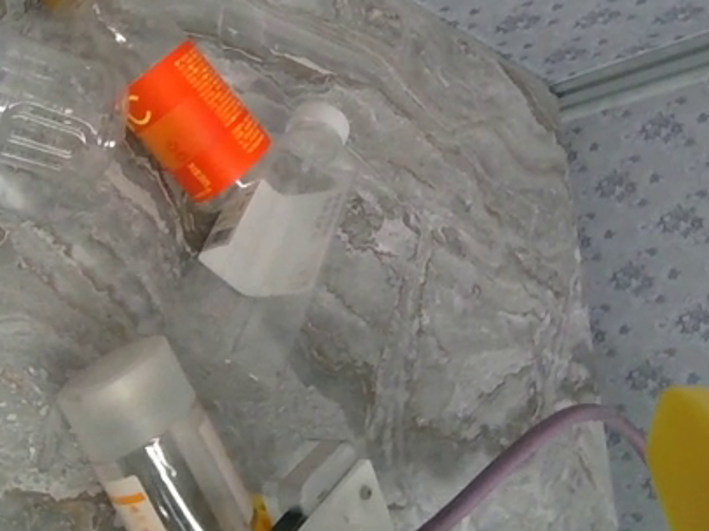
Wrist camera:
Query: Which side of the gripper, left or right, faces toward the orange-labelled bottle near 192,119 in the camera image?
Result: left
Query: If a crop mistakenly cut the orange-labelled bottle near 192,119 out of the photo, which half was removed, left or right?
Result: left
